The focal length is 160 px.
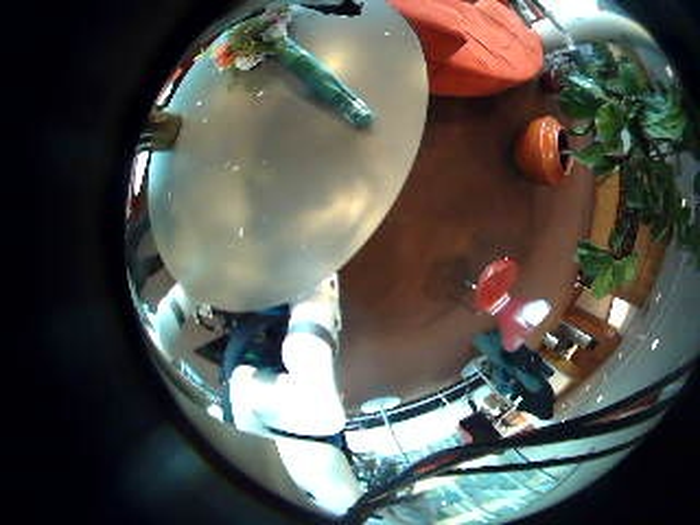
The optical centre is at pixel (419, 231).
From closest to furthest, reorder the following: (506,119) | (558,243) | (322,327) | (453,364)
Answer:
1. (322,327)
2. (506,119)
3. (453,364)
4. (558,243)

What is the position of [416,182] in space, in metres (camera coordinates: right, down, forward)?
(-0.025, -0.336, 1.107)

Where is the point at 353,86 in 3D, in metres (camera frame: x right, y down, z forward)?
(-0.127, -0.274, 0.231)

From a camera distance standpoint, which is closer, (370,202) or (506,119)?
(370,202)

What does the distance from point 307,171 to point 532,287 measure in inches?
119.80

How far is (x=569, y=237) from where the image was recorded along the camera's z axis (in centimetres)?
257.8

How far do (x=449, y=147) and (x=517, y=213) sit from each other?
106.7 cm

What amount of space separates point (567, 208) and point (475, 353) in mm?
2871

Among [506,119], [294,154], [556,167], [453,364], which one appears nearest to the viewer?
[294,154]

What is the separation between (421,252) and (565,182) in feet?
8.59

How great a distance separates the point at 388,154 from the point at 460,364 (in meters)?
2.88

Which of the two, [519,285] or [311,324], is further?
[519,285]

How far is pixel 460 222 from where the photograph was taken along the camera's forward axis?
1340 mm

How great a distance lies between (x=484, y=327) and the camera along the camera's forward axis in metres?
1.96

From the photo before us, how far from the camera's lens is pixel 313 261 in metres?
0.28

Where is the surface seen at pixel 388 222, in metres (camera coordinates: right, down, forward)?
(-0.218, -0.062, 1.098)

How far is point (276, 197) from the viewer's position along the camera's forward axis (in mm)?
229

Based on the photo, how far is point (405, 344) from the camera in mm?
1461

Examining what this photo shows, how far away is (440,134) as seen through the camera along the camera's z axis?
1.08 metres

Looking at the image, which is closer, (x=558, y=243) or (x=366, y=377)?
(x=366, y=377)

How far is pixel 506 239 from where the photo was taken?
1.65 meters

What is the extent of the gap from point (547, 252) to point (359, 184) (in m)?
2.93

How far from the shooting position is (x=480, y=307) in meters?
1.11
